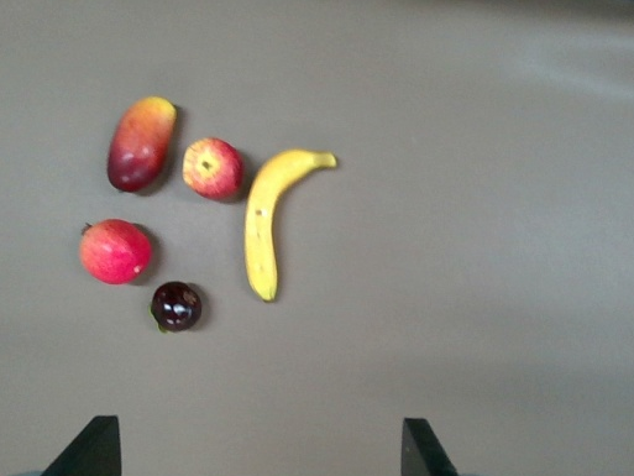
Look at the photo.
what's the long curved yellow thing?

a banana

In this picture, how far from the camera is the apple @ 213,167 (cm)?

The apple @ 213,167 has a depth from the camera of 53.9 cm.

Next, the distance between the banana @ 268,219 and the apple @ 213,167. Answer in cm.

The estimated distance from the apple @ 213,167 to the banana @ 268,219 is 8.7 cm.

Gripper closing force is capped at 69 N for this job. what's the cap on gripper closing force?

The gripper closing force is capped at 69 N.

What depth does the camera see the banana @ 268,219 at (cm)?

In camera coordinates, the banana @ 268,219 has a depth of 56.4 cm.

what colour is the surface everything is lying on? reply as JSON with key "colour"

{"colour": "grey"}

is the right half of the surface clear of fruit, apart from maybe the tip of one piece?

Yes, the right side of the surface is clear of fruit.

